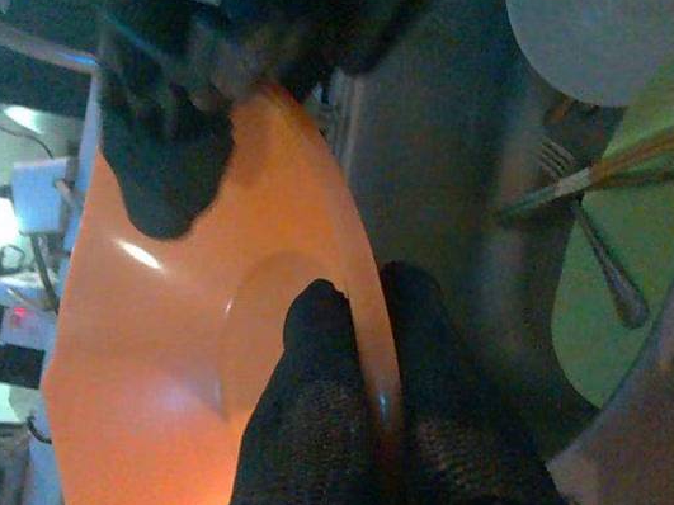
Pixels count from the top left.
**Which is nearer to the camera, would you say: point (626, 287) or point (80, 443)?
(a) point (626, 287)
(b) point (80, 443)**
(b) point (80, 443)

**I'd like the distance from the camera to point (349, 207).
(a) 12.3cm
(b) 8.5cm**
(b) 8.5cm

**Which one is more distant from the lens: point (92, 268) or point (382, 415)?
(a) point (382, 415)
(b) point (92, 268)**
(b) point (92, 268)

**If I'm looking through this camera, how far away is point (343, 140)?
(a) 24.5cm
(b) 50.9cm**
(b) 50.9cm

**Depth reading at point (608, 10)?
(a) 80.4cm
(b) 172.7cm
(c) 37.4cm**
(c) 37.4cm

